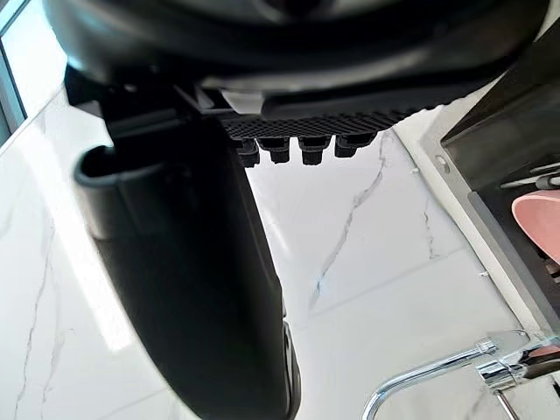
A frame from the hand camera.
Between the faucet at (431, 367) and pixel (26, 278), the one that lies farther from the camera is pixel (26, 278).
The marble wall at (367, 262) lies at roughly 510 millimeters from the camera.
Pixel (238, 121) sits 70 millimeters from the camera.
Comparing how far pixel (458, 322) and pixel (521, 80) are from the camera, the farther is pixel (458, 322).
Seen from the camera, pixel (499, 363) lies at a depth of 326 millimeters.
